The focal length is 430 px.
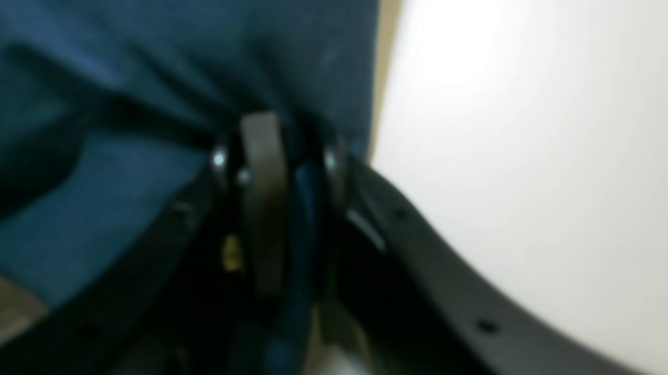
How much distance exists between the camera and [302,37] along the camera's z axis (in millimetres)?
115

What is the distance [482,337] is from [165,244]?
0.168ft

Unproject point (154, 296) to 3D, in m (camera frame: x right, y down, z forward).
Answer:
(-0.026, 0.016, 0.060)

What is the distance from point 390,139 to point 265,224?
0.169 feet

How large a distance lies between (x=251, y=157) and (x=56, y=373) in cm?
5.4

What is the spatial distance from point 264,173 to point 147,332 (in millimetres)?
40

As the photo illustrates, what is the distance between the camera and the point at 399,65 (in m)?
0.127

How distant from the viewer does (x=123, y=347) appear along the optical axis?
5.3 cm

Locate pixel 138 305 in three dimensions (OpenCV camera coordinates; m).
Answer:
(-0.028, 0.017, 0.059)

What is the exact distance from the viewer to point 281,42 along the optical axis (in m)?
0.114

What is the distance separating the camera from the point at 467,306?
63 mm

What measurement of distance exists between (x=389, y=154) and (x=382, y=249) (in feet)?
0.176

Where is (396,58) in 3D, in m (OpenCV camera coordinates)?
(0.018, -0.038, 0.127)

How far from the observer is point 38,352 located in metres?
0.049

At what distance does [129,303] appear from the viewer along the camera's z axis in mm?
59

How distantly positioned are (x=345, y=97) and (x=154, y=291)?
0.251 feet

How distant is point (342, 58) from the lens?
0.117 metres

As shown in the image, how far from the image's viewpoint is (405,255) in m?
0.072
